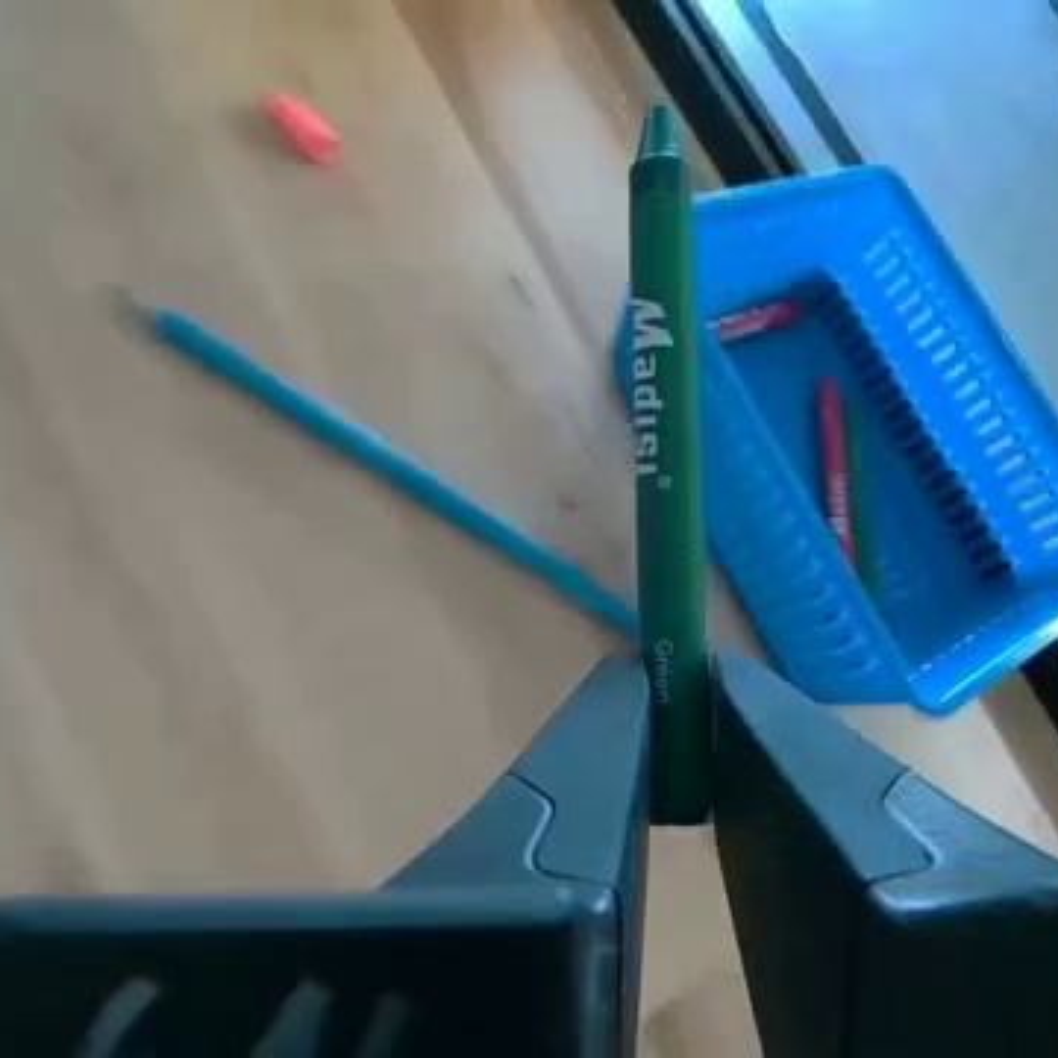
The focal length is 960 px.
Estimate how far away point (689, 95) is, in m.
0.359
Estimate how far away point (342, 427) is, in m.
0.251
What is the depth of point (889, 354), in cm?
32.6
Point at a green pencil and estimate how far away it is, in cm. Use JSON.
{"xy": [659, 442], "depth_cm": 10.1}
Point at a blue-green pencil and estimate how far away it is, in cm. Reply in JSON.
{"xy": [389, 465], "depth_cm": 25.4}
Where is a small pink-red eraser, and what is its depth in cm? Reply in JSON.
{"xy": [301, 127], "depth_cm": 28.0}
